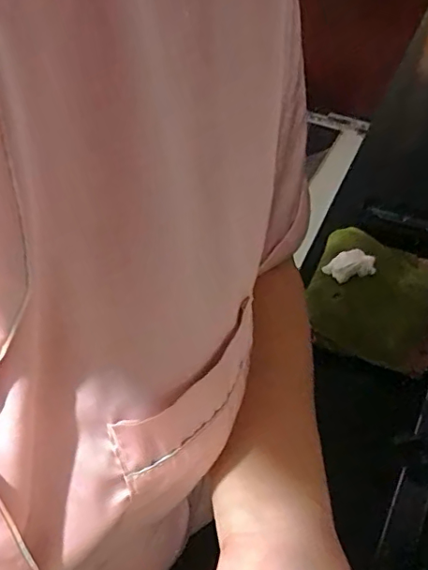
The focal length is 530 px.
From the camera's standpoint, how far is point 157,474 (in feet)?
0.716

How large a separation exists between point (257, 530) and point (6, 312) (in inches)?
5.73

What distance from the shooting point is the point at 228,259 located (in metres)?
0.214

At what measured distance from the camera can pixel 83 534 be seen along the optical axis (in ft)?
0.716

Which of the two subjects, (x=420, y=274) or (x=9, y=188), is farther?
(x=420, y=274)

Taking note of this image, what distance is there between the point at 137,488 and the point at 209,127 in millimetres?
146

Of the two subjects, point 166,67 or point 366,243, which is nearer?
point 166,67

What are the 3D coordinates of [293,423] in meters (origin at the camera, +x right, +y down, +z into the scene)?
(0.043, 0.076, 0.279)

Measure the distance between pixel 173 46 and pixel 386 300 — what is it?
470mm

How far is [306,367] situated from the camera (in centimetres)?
32.8

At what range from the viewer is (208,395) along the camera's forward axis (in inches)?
8.57

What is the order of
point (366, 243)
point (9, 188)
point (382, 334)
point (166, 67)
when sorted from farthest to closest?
point (366, 243), point (382, 334), point (166, 67), point (9, 188)

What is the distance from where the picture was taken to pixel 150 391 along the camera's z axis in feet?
0.670

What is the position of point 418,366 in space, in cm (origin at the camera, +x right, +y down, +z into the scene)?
(21.5, 8.7, 54.7)

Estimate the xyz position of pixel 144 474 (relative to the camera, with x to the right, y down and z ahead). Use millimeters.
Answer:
(-29, 80, 214)

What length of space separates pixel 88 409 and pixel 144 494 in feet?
0.172

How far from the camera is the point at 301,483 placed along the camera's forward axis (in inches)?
9.63

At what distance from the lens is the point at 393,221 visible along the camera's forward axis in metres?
0.690

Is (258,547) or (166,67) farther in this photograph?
(258,547)

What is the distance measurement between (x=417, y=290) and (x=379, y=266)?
0.052 metres

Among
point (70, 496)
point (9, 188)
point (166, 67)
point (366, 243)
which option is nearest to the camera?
point (9, 188)

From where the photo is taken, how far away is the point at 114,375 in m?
0.200
